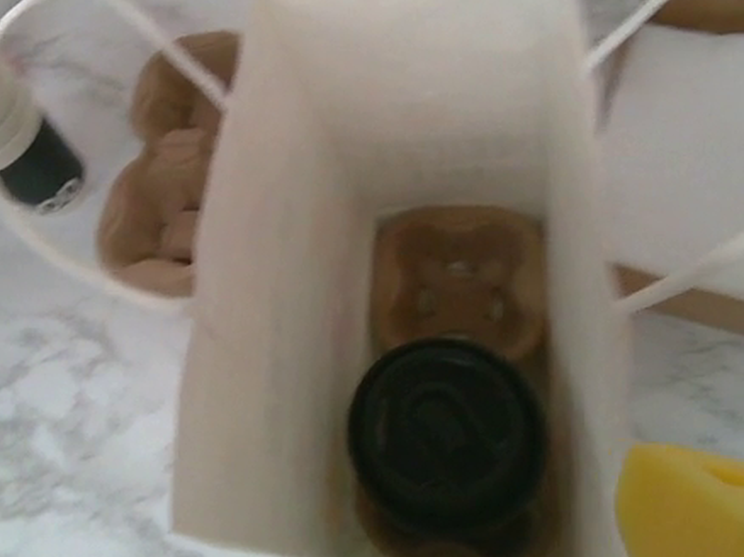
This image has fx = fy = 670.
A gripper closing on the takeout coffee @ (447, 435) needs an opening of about 8.8cm.
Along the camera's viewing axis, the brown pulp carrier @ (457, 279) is 45.2cm out.
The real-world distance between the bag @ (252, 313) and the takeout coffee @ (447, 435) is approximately 10.8cm.
